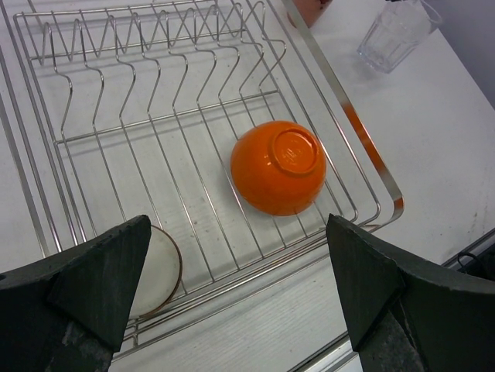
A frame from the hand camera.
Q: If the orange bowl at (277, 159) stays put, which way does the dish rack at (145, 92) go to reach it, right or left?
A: Right.
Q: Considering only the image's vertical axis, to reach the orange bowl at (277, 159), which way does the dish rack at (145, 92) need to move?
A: Down.
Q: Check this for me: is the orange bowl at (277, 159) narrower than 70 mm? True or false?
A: False.
